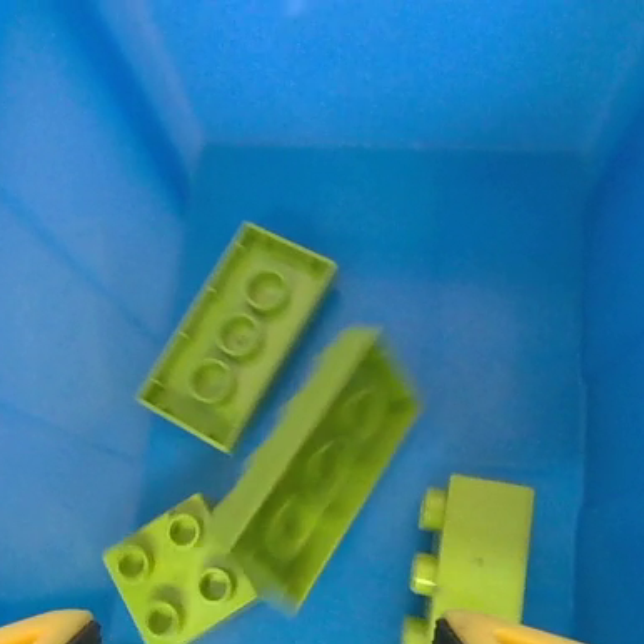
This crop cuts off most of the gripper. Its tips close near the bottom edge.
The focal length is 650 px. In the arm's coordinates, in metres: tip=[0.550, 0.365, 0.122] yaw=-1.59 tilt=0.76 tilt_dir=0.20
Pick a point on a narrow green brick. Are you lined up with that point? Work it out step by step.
Narrow green brick: pixel (211, 379)
Spot straight below the gripper: (332, 613)
Gap right in the image ≈ -0.032 m
Gap up in the image ≈ 0.065 m
Image right, in the arm's axes = (cos(yaw), sin(yaw)) = (cos(-1.59), sin(-1.59)) = (-0.019, -1.000)
Image up, in the arm's axes = (-sin(yaw), cos(yaw)) = (1.000, -0.019)
Move = gap right × image right + gap up × image up = -0.032 × (-0.019, -1.000) + 0.065 × (1.000, -0.019) = (0.066, 0.031) m
Goal = tip + move = (0.550, 0.365) + (0.066, 0.031) = (0.616, 0.396) m
Distance to move = √(0.066² + 0.031²) = 0.073 m
Lined up (within 0.02 m)? 0.073 ≥ 0.02, so no
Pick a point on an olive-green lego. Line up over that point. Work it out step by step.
Olive-green lego: pixel (477, 574)
Spot straight below the gripper: (332, 613)
Gap right in the image ≈ 0.036 m
Gap up in the image ≈ 0.010 m
Image right, in the arm's axes = (cos(yaw), sin(yaw)) = (cos(-1.59), sin(-1.59)) = (-0.019, -1.000)
Image up, in the arm's axes = (-sin(yaw), cos(yaw)) = (1.000, -0.019)
Move = gap right × image right + gap up × image up = 0.036 × (-0.019, -1.000) + 0.010 × (1.000, -0.019) = (0.009, -0.036) m
Goal = tip + move = (0.550, 0.365) + (0.009, -0.036) = (0.559, 0.329) m
Distance to move = √(0.009² + (-0.036)²) = 0.037 m
Lined up before moving (within 0.02 m)? 0.037 ≥ 0.02, so no
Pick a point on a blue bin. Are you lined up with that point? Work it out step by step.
Blue bin: pixel (541, 184)
Spot straight below the gripper: (332, 613)
Gap right in the image ≈ 0.068 m
Gap up in the image ≈ 0.126 m
Image right, in the arm's axes = (cos(yaw), sin(yaw)) = (cos(-1.59), sin(-1.59)) = (-0.019, -1.000)
Image up, in the arm's axes = (-sin(yaw), cos(yaw)) = (1.000, -0.019)
Move = gap right × image right + gap up × image up = 0.068 × (-0.019, -1.000) + 0.126 × (1.000, -0.019) = (0.125, -0.070) m
Goal = tip + move = (0.550, 0.365) + (0.125, -0.070) = (0.675, 0.295) m
Distance to move = √(0.125² + (-0.070)²) = 0.143 m
Lined up (within 0.02 m)? 0.143 ≥ 0.02, so no
